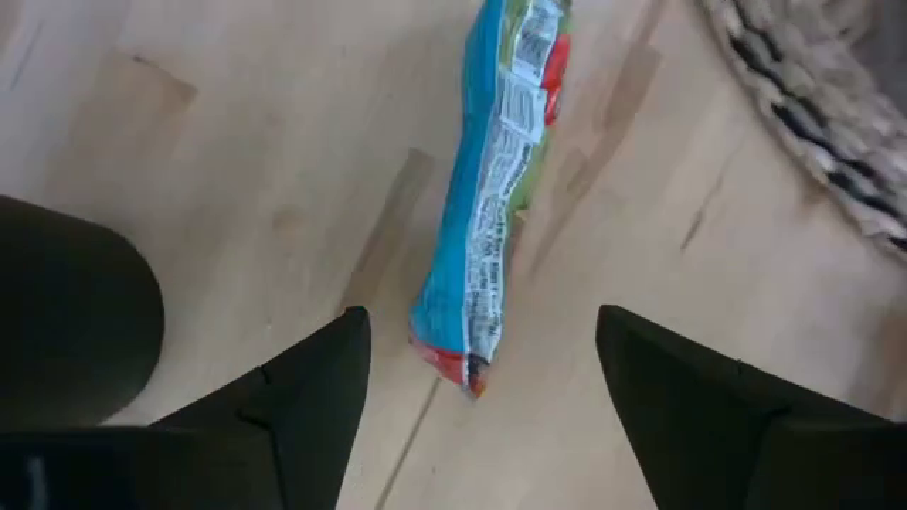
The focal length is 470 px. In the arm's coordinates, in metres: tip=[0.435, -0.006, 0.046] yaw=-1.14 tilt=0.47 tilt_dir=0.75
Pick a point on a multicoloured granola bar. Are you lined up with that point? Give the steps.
Multicoloured granola bar: pixel (499, 184)
Going straight down, the gripper lands at: (501, 321)
Error right in the picture ≈ 0.000 m
Error up in the picture ≈ 0.041 m
Picture right, in the arm's axes = (cos(yaw), sin(yaw)) = (cos(-1.14), sin(-1.14)) = (0.418, -0.909)
Picture up, in the arm's axes = (-sin(yaw), cos(yaw)) = (0.909, 0.418)
Move = error right × picture right + error up × picture up = 0.000 × (0.418, -0.909) + 0.041 × (0.909, 0.418) = (0.037, 0.017) m
Target = tip + move = (0.435, -0.006) + (0.037, 0.017) = (0.472, 0.011) m
Length of the move = √(0.037² + 0.017²) = 0.041 m
Lined up (within 0.02 m)? 0.041 ≥ 0.02, so no
